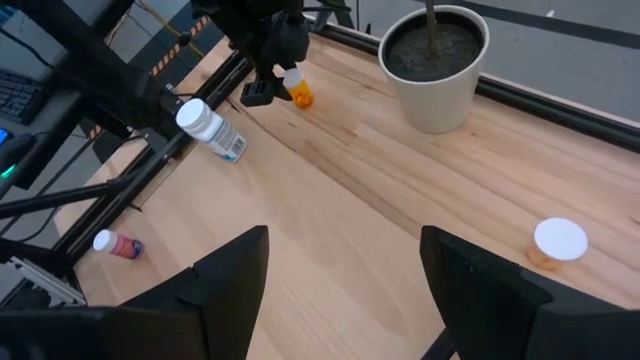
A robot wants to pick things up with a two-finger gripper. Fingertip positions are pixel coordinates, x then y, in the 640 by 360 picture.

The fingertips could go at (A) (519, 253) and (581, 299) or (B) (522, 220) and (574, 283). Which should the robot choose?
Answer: B

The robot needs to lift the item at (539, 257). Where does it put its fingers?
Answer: [[524, 227], [585, 268]]

